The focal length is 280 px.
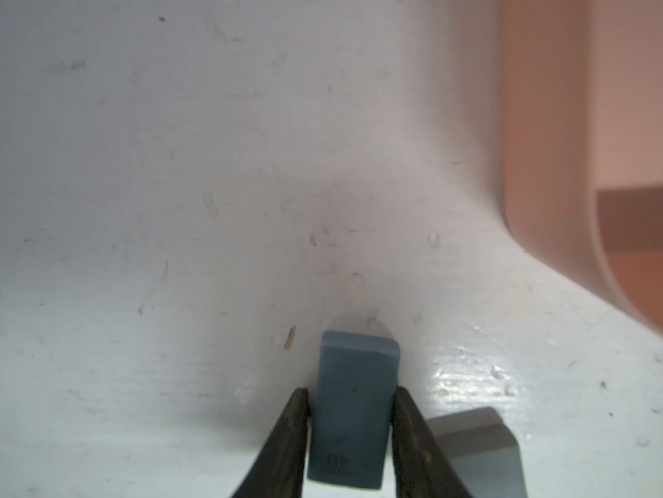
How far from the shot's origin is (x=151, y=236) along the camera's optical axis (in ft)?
0.31

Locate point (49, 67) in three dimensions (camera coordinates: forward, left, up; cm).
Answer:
(9.1, 8.8, 5.3)

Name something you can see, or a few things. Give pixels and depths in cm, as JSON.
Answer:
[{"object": "blue eraser", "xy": [353, 410], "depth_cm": 8.6}, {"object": "white table", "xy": [123, 172], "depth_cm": 9.3}]

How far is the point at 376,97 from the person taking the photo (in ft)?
0.27

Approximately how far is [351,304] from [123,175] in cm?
8.3

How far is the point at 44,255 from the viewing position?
0.10 metres

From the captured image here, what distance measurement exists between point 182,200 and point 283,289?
4.2cm

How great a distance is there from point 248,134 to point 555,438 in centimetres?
13.9

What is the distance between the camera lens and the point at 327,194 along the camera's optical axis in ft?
0.29

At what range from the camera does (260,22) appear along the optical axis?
0.08m

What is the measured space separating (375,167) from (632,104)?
76 mm

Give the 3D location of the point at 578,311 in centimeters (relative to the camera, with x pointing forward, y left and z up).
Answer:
(8.7, -8.1, -1.9)

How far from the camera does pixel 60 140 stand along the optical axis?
94 mm

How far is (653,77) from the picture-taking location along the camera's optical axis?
0.07 meters

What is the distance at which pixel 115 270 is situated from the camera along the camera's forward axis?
0.321 feet
